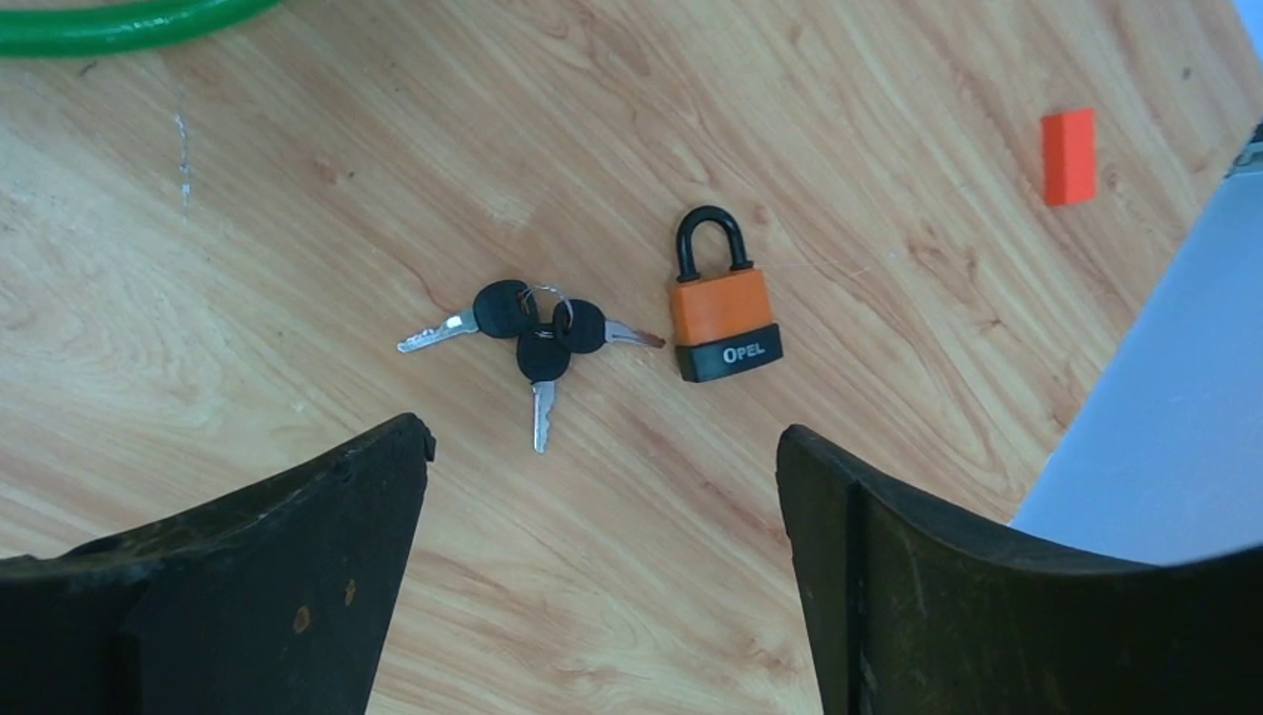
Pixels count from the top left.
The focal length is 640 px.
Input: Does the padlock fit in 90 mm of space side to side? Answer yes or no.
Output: Yes.
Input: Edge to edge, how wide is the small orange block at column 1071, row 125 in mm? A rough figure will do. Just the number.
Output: 29
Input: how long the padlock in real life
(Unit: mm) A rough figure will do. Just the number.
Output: 72
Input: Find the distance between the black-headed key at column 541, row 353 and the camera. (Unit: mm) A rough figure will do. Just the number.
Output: 259
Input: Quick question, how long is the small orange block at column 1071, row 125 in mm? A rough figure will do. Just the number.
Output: 49
